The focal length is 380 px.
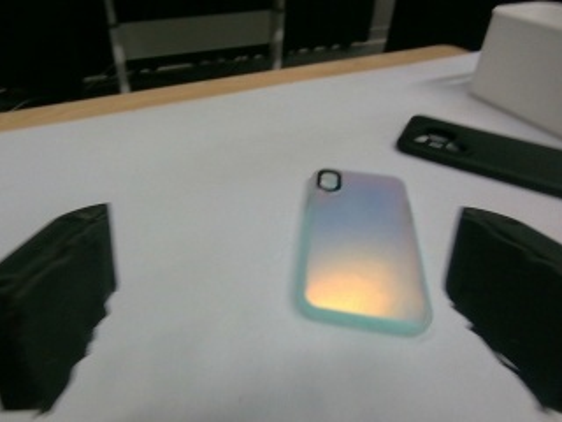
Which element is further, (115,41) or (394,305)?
(115,41)

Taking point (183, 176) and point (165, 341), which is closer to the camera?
point (165, 341)

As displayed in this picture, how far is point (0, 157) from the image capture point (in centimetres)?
31.3

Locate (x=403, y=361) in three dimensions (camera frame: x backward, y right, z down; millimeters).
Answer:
(-203, 63, 78)

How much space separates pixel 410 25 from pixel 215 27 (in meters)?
0.820

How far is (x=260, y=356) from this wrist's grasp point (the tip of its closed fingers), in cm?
10.7

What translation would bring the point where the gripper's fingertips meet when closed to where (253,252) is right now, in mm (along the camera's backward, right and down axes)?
(-139, -18, 20)

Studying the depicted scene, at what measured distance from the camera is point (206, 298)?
0.725ft

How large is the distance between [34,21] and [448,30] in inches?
58.99

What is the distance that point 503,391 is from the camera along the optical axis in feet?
0.643

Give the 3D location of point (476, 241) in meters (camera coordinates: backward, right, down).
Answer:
(-0.090, 0.044, 0.007)

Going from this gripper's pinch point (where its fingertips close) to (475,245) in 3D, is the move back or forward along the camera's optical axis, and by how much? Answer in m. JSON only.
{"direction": "back", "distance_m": 0.024}

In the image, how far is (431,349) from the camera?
210 millimetres

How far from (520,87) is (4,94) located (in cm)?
201.3

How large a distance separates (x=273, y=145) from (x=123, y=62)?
57.55 inches

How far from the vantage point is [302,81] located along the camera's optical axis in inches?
19.51

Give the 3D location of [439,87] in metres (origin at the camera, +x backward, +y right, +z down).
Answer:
(-0.506, 0.201, -0.158)

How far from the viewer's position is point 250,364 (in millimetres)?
192

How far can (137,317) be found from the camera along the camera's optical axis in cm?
20.6

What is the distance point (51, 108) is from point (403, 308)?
436 mm

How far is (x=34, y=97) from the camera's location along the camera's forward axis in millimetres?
1629

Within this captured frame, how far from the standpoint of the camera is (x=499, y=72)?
447mm

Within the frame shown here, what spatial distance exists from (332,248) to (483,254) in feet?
0.576

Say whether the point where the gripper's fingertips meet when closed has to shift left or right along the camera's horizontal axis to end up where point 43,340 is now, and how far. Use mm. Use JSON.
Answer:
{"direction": "left", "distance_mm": 41}

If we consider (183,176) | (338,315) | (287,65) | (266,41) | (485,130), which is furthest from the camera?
(287,65)

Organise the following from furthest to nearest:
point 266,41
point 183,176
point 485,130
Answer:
point 266,41, point 485,130, point 183,176
